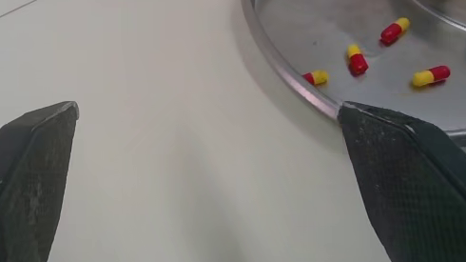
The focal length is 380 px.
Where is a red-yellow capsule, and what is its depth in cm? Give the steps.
Location: (399, 26)
Endpoints: (382, 42), (407, 18)
Span in the image = sqrt((407 - 382)^2 + (42 - 18)^2) = 35 px
True span ≈ 2.1 cm
Depth = focal length * true span / span in the image = 380 * 2.1 / 35 = 22.8 cm
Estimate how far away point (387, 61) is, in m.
0.22
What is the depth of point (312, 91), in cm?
18.7
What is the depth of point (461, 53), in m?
0.21
